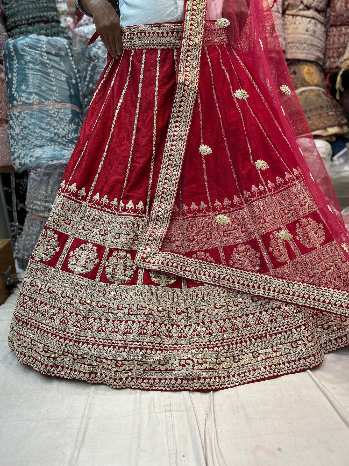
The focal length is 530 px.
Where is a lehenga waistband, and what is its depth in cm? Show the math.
Position in the image: (167, 36)
Endpoints: (122, 38), (226, 34)
Size in pixels = √((226 − 122)² + (38 − 34)²) = 104 px
Real size ≈ 34.0 cm
Depth = focal length × real size / size in pixels = 530 × 34.0 / 104 = 173.3 cm
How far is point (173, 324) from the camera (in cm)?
159.9
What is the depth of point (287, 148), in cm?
175.4
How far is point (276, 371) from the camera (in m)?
1.543
